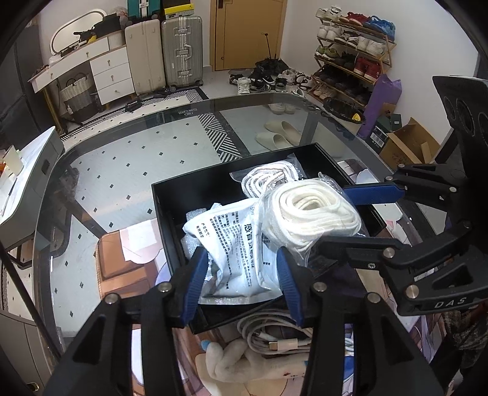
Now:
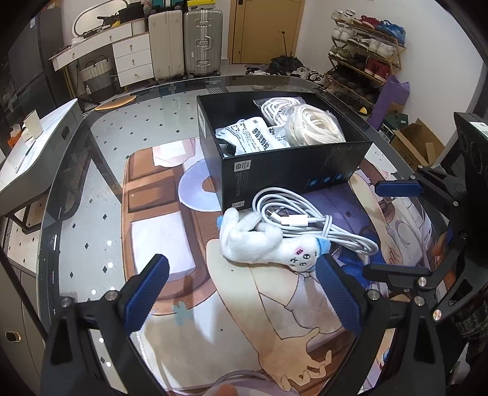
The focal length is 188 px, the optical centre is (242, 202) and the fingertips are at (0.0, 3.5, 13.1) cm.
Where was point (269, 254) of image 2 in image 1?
[256, 378]
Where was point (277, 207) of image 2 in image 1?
[265, 327]
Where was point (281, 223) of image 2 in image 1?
[268, 348]
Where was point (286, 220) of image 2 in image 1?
[274, 345]
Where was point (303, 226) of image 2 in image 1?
[292, 349]
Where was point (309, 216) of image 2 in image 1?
[300, 338]
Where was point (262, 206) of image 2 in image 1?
[248, 332]
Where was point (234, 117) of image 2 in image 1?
[208, 196]
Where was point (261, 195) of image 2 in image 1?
[246, 320]
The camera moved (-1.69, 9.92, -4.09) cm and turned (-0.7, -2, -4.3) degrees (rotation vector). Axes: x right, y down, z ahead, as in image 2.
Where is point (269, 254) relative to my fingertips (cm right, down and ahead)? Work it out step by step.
Same point in image 1: (256, 378)
Lens distortion: too large to triangulate
Depth: about 14.3 cm
Right of the camera: about 2.1 cm
Down from the camera: about 4.1 cm
Offset = (right, down, depth) - fingertips = (2.1, 4.1, 14.3) - (0.0, 3.5, 13.1) = (2.1, 0.6, 1.2) cm
Between the fingers? maybe
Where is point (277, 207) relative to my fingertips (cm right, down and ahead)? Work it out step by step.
Same point in image 1: (265, 327)
Lens distortion: too large to triangulate
Depth: about 18.3 cm
Right of the camera = (x - centre x) * depth / focal length = (277 - 242) * 18.3 / 188 = 3.4 cm
Down from the camera = (y - centre y) * depth / focal length = (207 - 202) * 18.3 / 188 = 0.5 cm
Offset = (right, down, depth) - fingertips = (3.4, 0.5, 18.3) - (0.0, 3.5, 13.1) = (3.4, -3.0, 5.2) cm
Between the fingers? no
